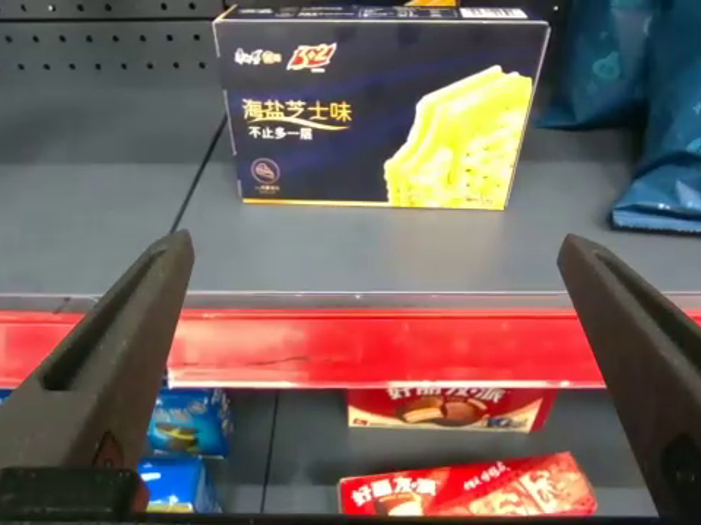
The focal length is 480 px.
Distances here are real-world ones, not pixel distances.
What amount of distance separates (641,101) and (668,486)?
398 mm

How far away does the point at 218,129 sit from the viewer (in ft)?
1.302

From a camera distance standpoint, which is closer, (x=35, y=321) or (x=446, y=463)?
(x=35, y=321)

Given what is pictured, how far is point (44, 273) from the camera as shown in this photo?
0.834 ft

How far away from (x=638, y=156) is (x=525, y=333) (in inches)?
8.90

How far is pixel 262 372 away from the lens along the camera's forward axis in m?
0.251

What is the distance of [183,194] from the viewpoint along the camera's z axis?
0.320m

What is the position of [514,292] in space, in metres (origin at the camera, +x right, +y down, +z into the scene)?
(0.085, 0.016, 0.247)

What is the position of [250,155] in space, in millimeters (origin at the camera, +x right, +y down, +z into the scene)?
(-63, -68, 300)

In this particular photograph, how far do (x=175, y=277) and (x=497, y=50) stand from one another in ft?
0.753

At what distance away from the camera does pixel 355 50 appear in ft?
0.852

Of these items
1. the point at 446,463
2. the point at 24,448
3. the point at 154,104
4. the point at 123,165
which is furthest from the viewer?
the point at 446,463

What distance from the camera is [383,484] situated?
49.2 cm

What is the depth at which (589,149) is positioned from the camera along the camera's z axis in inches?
15.14

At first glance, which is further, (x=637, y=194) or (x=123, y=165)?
(x=123, y=165)

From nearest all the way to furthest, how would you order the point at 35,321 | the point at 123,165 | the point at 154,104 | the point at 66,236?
the point at 35,321 < the point at 66,236 < the point at 123,165 < the point at 154,104

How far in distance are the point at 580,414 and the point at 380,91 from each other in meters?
0.581

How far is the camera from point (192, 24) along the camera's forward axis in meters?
0.441

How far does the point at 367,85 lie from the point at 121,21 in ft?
0.986

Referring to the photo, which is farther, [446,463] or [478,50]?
[446,463]

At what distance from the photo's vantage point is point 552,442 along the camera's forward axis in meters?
0.632

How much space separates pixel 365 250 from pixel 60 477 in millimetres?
231

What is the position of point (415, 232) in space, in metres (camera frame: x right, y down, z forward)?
(0.040, -0.019, 0.296)
